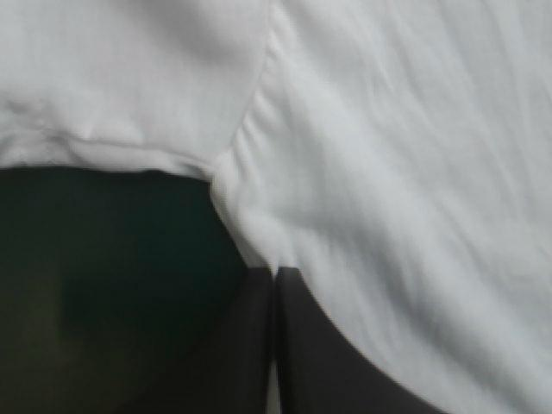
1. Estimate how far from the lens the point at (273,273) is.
11.2 centimetres
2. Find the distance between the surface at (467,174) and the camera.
12.6 centimetres
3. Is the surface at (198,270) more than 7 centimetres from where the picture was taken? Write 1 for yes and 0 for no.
1
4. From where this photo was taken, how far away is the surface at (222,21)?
11.2 centimetres
